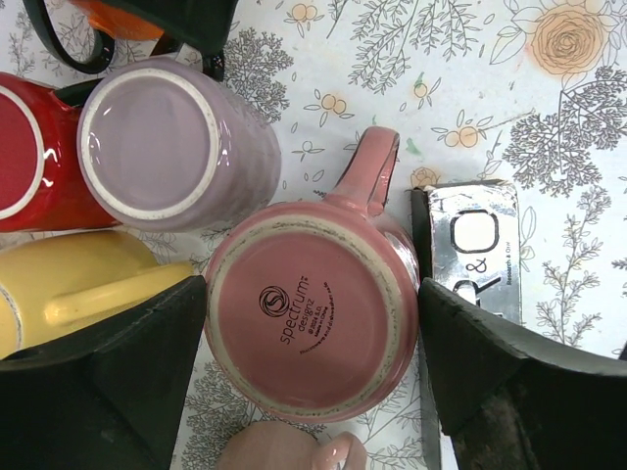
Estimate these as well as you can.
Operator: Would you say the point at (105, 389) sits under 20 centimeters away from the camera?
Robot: Yep.
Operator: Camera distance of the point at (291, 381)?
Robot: About 13.9 centimeters.
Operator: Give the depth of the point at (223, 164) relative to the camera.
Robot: About 17.6 centimeters.
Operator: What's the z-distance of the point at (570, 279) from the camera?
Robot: About 23.9 centimeters.
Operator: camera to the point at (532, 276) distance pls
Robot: About 24.2 centimeters.
